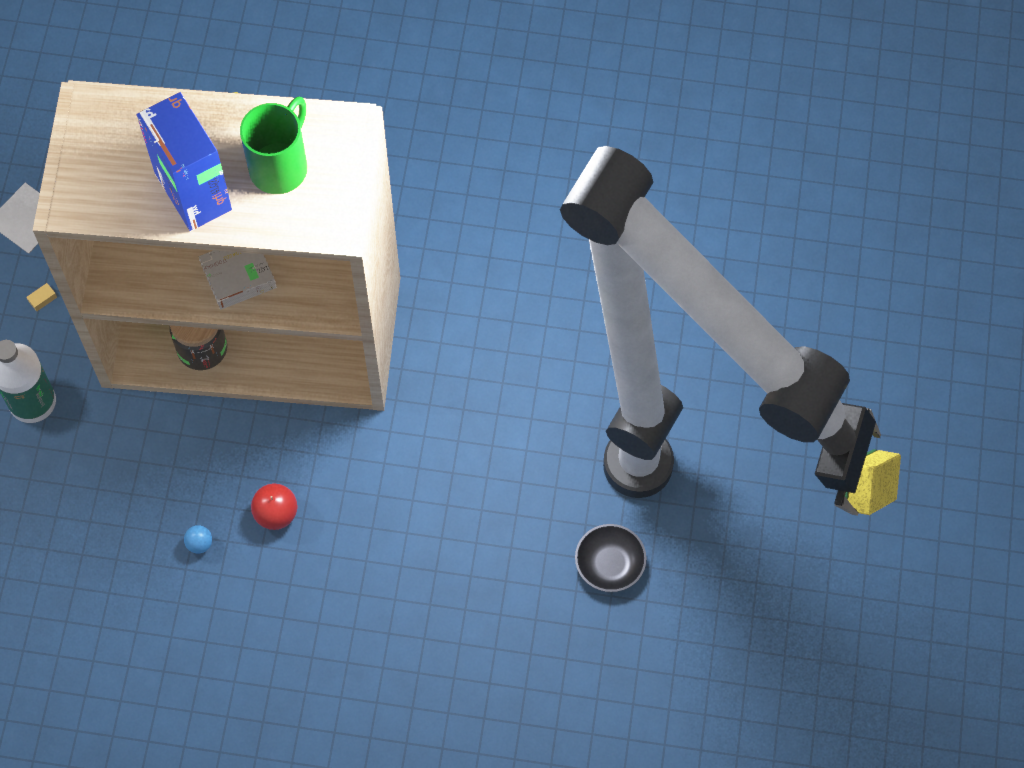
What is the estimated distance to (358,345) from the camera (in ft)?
10.648

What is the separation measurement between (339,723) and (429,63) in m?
1.064

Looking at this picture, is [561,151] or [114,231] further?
[561,151]

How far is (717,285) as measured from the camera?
98.84 inches

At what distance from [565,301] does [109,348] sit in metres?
0.676

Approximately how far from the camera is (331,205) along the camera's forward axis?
2.786 metres

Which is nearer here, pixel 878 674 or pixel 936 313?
pixel 878 674

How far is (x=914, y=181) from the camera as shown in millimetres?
3371

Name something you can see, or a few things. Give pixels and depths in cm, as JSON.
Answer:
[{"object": "bottle", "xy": [24, 383], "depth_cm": 309.7}, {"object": "block", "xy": [41, 297], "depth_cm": 327.8}]

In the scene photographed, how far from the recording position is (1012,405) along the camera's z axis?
322.5 cm

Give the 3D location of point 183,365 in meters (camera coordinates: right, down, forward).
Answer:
(-0.483, -0.027, 3.233)

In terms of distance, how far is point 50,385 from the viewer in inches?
125.74

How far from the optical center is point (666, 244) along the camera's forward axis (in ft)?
8.190

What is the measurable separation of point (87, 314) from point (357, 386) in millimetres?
428

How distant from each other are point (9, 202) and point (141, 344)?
1.078 ft

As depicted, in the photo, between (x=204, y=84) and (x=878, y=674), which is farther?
(x=204, y=84)

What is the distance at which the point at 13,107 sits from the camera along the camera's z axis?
3.424 m

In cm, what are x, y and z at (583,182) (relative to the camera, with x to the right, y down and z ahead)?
(8.1, -22.8, 248.5)
